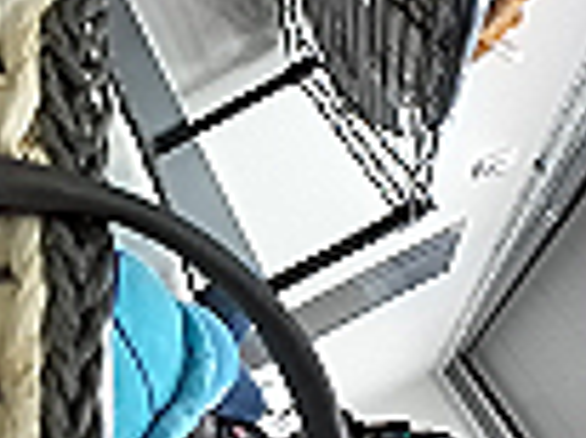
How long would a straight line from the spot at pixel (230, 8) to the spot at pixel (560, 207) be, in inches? 71.7
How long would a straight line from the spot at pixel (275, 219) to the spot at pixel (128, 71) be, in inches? 25.0
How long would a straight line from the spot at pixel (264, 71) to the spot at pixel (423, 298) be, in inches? 72.3
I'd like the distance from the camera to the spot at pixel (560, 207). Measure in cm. 217.9
